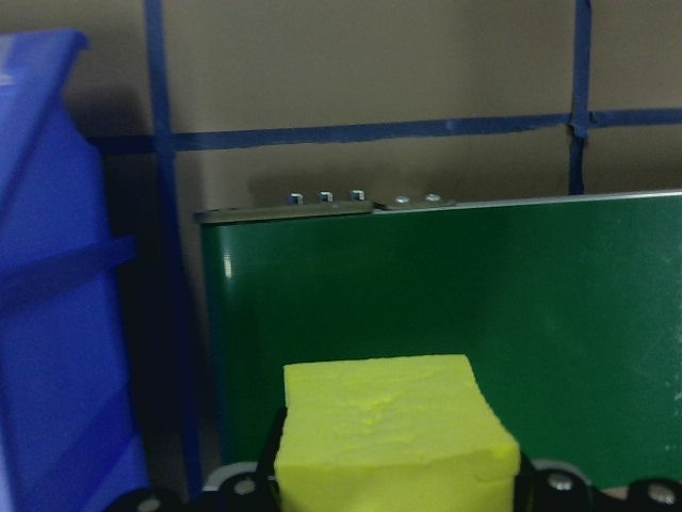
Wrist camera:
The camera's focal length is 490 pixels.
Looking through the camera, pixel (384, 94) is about 0.286 meters away.
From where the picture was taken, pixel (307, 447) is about 0.117 meters away.
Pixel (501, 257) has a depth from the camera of 0.231 meters.
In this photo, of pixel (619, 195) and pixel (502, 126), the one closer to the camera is pixel (619, 195).
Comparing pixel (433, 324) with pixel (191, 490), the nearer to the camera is pixel (433, 324).
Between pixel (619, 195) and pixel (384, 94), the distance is 0.136 meters.
